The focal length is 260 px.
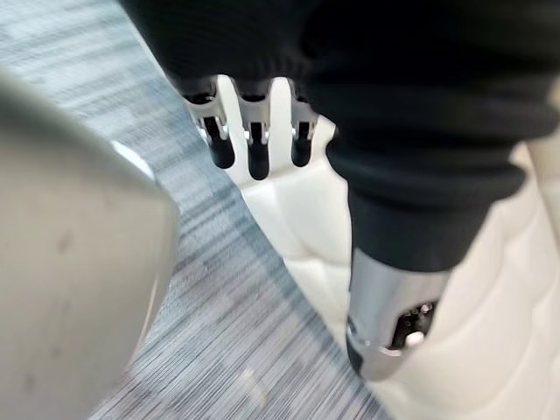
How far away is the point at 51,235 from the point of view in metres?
0.12

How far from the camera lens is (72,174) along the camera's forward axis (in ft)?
0.42

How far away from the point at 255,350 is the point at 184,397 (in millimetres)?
170

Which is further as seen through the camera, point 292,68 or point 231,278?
point 231,278

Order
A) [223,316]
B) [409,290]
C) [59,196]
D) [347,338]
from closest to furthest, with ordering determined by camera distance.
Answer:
[409,290]
[347,338]
[59,196]
[223,316]

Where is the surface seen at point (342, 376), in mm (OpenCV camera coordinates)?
(154, 447, 744)

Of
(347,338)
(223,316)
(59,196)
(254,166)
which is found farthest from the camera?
(223,316)

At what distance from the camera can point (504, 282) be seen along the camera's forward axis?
0.44 metres

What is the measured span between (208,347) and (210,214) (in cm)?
29.0

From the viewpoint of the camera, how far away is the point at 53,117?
12.6 centimetres

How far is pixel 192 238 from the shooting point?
1.880ft

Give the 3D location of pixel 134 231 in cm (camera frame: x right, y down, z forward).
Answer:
(-9.0, 0.8, 15.5)

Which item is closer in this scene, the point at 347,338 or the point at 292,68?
the point at 292,68

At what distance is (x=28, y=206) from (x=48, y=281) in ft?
0.11

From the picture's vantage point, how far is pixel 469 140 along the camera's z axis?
0.05 meters

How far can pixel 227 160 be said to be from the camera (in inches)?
6.87

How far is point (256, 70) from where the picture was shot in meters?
0.07

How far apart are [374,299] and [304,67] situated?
2.26 inches

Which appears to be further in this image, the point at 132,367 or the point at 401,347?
the point at 132,367

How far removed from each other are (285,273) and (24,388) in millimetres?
569

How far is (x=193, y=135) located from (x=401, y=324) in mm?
611

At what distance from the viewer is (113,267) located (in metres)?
0.15

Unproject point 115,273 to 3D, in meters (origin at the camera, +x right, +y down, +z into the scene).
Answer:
(-0.096, 0.031, 0.147)
